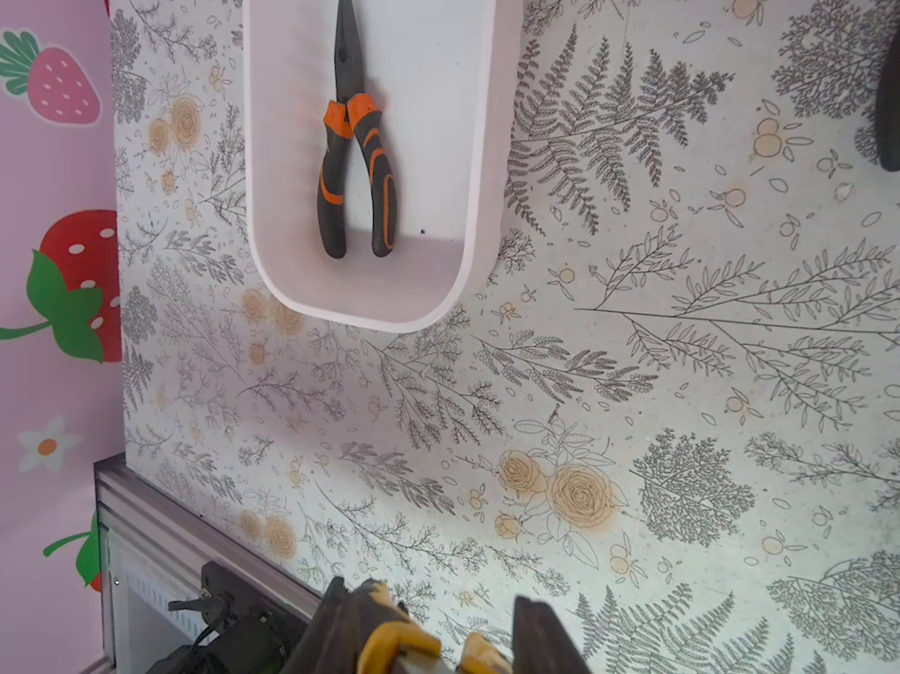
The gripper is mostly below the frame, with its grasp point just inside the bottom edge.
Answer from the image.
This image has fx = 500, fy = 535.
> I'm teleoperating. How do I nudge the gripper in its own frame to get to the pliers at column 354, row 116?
left: 5.1 centimetres, then up: 7.3 centimetres, then forward: 29.2 centimetres
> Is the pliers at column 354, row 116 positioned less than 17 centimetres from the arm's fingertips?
no
